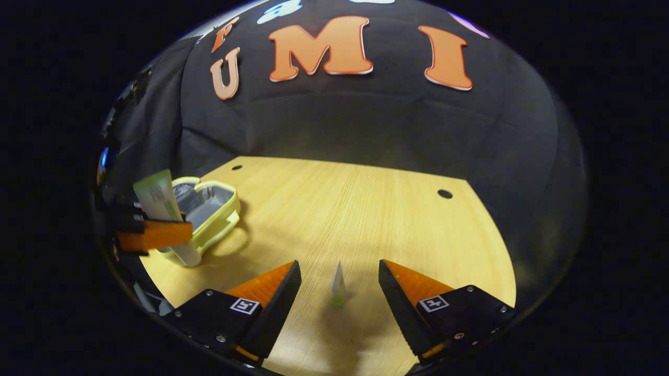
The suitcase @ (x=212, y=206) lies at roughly 42.8 cm from the camera.
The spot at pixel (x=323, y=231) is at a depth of 36.6 cm.
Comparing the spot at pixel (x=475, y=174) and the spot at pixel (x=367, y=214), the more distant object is the spot at pixel (x=475, y=174).
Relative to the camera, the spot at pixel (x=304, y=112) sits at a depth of 55.4 cm.
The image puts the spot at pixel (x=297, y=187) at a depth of 53.4 cm.
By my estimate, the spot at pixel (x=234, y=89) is 51.1 cm from the camera.
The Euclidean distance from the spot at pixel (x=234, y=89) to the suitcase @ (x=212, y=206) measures 57.8 cm.
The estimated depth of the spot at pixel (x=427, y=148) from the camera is 52.2 cm.
